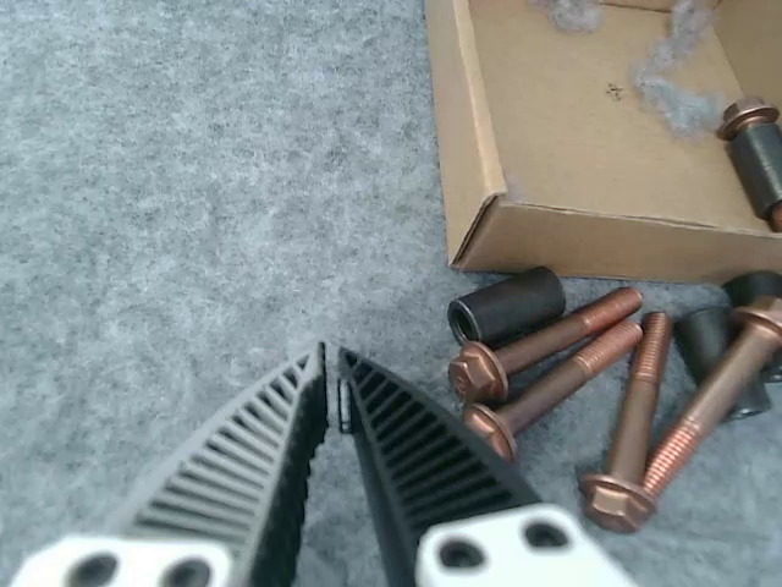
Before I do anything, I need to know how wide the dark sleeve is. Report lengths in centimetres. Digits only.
1.9
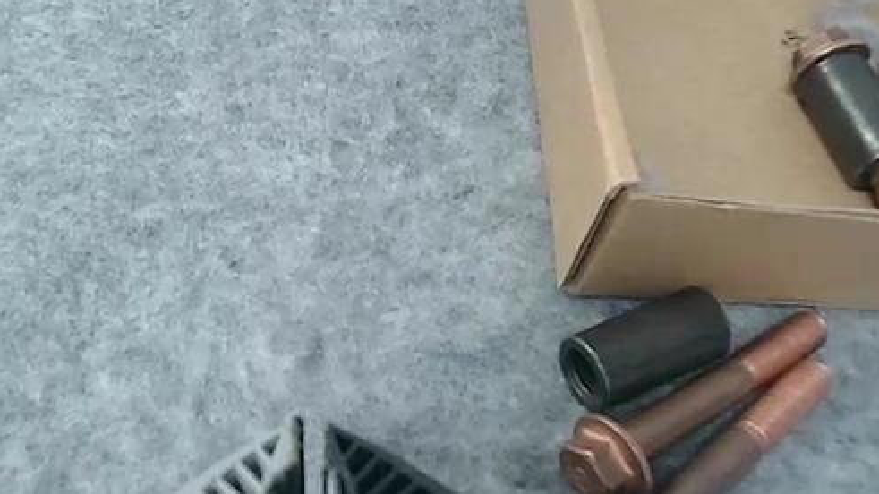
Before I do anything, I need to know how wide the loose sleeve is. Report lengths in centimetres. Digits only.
1.8
